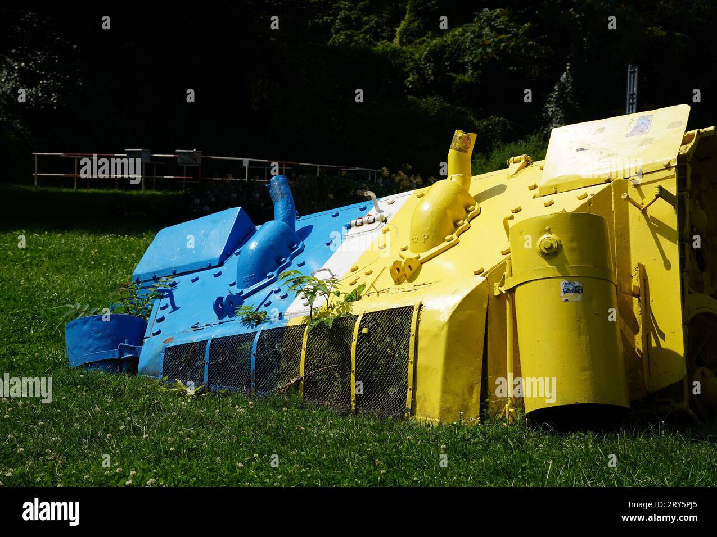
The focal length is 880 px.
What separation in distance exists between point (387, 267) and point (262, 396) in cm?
130

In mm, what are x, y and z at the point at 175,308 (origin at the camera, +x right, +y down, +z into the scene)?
(-1596, 346, 7717)

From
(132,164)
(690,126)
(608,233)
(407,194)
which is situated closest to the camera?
(608,233)

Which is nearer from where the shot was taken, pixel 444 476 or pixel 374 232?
pixel 444 476

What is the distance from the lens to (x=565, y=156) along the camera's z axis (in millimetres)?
5865

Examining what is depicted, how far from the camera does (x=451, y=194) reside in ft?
20.6

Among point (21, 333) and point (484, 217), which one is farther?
point (21, 333)

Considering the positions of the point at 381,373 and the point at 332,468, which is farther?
the point at 381,373

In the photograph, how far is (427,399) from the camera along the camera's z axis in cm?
521

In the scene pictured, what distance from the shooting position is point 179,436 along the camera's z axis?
201 inches

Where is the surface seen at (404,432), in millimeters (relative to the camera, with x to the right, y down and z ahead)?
(259, 924, 4961)

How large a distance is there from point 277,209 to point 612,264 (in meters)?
3.69

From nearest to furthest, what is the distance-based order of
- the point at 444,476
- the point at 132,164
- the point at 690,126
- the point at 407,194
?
the point at 444,476
the point at 407,194
the point at 132,164
the point at 690,126

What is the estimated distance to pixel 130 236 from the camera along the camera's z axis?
13.6 meters

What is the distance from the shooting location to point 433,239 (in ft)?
20.2

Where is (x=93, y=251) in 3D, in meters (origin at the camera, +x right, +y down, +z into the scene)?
(-3.75, -0.24, 12.47)

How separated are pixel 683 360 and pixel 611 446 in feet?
2.64

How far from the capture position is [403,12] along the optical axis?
29.5m

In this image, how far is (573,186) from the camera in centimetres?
562

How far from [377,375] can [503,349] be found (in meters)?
0.84

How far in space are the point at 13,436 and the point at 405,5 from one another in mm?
25803

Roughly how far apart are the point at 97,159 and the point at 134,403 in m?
13.5

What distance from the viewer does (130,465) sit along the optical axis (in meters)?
4.56
